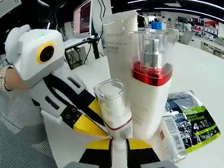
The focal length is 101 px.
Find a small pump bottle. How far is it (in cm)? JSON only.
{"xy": [113, 108], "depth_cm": 8.4}
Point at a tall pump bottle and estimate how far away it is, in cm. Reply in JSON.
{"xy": [152, 82], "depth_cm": 8.6}
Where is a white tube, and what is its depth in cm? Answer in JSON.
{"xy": [120, 42], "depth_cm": 10.3}
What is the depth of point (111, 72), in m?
0.141
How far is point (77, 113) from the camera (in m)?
0.120
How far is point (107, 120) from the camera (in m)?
0.099
